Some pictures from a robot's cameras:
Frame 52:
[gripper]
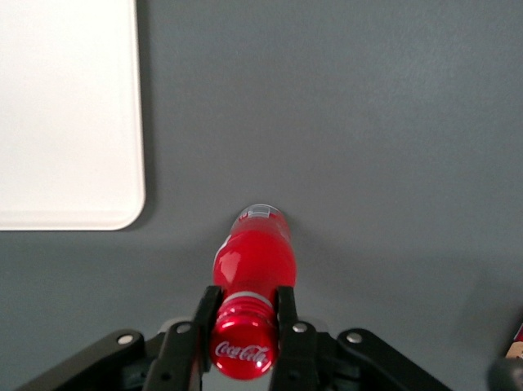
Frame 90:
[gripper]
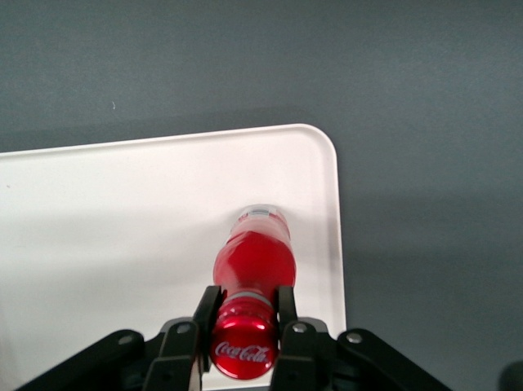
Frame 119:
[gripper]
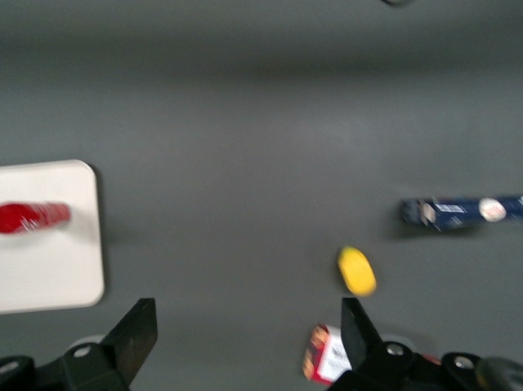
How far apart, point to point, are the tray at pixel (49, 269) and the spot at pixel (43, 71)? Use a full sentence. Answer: Between the tray at pixel (49, 269) and the spot at pixel (43, 71), the distance is 37.1 centimeters.
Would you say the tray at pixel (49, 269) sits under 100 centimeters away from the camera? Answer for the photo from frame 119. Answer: yes
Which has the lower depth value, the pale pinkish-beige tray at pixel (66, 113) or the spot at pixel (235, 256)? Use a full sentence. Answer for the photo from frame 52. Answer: Between the pale pinkish-beige tray at pixel (66, 113) and the spot at pixel (235, 256), the lens is nearest to the spot at pixel (235, 256).
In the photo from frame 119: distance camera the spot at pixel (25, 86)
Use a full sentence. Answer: Along the camera's viewing axis, the spot at pixel (25, 86) is 58.5 centimeters out.
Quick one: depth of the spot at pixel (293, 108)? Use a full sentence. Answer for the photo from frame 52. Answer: In camera coordinates, the spot at pixel (293, 108) has a depth of 28.0 centimeters.
